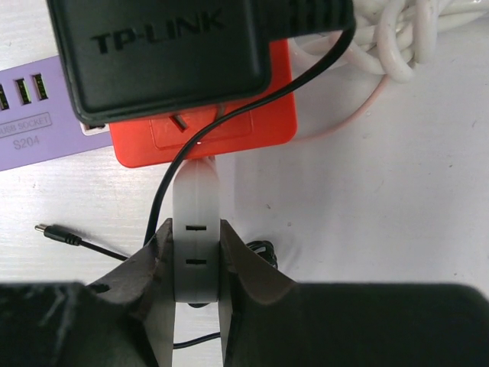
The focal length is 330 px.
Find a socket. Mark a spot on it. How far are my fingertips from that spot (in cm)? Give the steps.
Where the fingertips would meet: pixel (197, 226), depth ~ 14.9 cm
Socket: pixel (25, 129), depth ~ 16.8 cm
Ahead = object depth - fingertip depth = 16.8 - 14.9 = 1.9 cm
Right of the fingertips ~ -8.8 cm
Down from the fingertips ~ -4.7 cm
Total distance = sqrt(ahead**2 + right**2 + down**2) = sqrt(1.9**2 + (-8.8)**2 + (-4.7)**2) = 10.2 cm
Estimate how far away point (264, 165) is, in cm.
19.4
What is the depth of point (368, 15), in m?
0.167
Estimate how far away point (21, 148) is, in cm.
17.1
